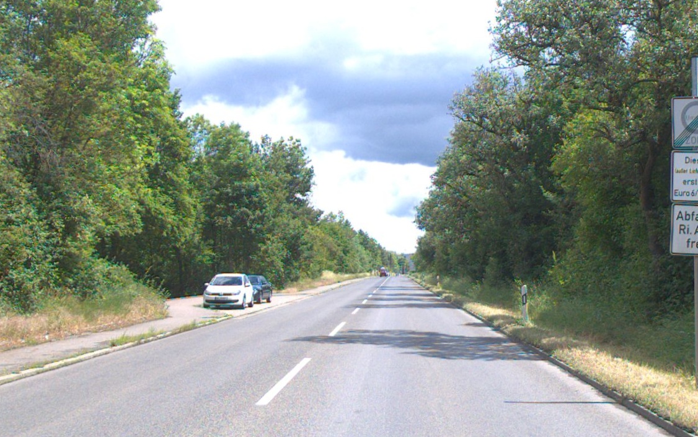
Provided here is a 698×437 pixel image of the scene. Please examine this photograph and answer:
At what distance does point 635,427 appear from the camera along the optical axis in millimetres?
9693

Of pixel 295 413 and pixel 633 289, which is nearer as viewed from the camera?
pixel 295 413

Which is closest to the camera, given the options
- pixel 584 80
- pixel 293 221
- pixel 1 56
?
pixel 584 80

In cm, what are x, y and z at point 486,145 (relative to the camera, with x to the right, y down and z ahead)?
(608, -306, 4403)

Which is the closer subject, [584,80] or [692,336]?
[692,336]

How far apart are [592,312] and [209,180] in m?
52.9

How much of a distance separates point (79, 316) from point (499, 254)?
31262 mm

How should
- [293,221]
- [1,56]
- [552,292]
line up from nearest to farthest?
[1,56] → [552,292] → [293,221]

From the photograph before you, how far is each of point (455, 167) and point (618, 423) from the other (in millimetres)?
43674

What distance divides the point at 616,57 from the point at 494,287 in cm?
3124

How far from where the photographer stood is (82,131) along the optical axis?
95.1ft

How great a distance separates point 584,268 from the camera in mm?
32813

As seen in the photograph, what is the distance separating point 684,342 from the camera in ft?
58.6

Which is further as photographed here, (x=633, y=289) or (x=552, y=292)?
(x=552, y=292)

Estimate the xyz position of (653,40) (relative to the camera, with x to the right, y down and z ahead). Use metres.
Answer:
(6.11, -3.42, 19.88)

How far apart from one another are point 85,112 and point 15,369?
1742 centimetres

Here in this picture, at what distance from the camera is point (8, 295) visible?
25876 millimetres

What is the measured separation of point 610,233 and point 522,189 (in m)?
11.5

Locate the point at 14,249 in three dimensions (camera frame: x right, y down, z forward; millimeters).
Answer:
(-7701, 713, 23793)

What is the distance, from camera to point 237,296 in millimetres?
43486

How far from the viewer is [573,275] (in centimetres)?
3422

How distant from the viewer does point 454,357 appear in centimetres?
1756

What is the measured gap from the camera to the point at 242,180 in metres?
77.6
